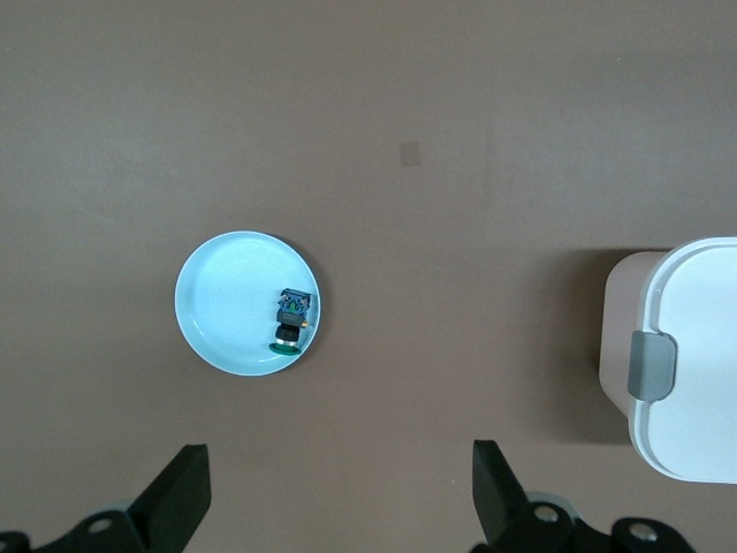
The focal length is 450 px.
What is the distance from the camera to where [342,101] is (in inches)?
20.94

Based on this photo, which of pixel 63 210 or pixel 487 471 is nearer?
pixel 487 471

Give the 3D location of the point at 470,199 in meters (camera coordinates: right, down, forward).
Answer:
(0.119, -0.099, 0.542)

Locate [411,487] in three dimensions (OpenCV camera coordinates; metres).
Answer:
(0.053, 0.279, 0.601)

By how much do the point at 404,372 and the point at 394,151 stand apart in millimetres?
278

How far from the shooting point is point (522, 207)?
0.54m

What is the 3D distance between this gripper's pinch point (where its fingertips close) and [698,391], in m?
0.40

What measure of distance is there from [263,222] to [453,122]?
261mm

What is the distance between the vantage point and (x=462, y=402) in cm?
58.0

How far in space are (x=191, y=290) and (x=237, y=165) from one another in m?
0.17

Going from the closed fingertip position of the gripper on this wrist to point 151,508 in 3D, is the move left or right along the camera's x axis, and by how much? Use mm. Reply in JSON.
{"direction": "left", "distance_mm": 47}

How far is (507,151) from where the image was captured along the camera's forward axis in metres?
0.53

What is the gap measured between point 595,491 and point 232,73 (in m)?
0.71

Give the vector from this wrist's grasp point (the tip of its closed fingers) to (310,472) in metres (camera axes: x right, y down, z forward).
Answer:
(-0.074, 0.198, 0.440)

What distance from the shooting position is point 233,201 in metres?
0.56

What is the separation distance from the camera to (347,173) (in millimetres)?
544

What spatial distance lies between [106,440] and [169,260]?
10.67 inches

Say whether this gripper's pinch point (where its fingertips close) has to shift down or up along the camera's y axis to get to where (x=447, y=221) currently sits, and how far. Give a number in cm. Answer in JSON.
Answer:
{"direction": "up", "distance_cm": 13.5}

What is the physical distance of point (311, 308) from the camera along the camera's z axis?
0.56 m

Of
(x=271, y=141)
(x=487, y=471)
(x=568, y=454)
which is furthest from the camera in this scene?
(x=568, y=454)

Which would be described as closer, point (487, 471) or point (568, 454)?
point (487, 471)

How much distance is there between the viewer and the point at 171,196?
557 millimetres

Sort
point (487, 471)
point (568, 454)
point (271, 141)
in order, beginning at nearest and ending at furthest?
1. point (487, 471)
2. point (271, 141)
3. point (568, 454)

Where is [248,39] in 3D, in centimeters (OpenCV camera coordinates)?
(-14.7, -28.7, 52.6)

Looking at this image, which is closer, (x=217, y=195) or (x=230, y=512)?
(x=217, y=195)

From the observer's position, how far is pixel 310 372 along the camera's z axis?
1.914ft

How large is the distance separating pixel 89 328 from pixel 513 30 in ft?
2.13
